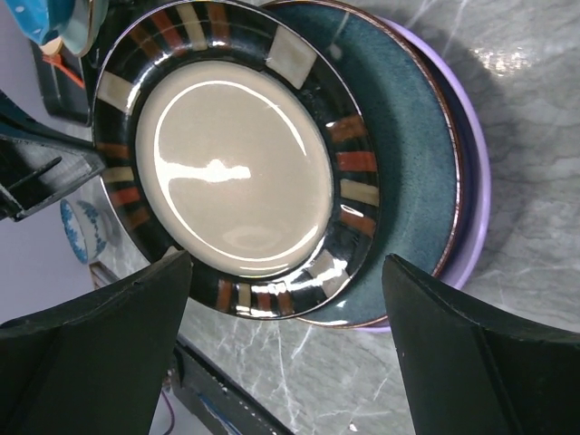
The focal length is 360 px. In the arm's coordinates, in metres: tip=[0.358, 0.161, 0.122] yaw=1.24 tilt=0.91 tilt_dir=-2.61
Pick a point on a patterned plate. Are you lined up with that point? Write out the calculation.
Patterned plate: pixel (182, 33)
Going straight down, the gripper lands at: (394, 211)
Offset right in the image: about -0.120 m
Offset up in the image: about 0.100 m
Image right, in the arm's axes = (cos(yaw), sin(yaw)) = (cos(1.24), sin(1.24)) = (0.325, 0.946)
Image up, in the arm's axes = (-sin(yaw), cos(yaw)) = (-0.946, 0.325)
Move = offset right * image right + offset up * image up = -0.120 * (0.325, 0.946) + 0.100 * (-0.946, 0.325) = (-0.134, -0.081) m
Goal = tip + move = (0.358, 0.161) + (-0.134, -0.081) = (0.224, 0.080) m
Length of the move = sqrt((-0.134)^2 + (-0.081)^2) = 0.157 m
Lined up (within 0.02 m)? 0.157 >= 0.02, so no
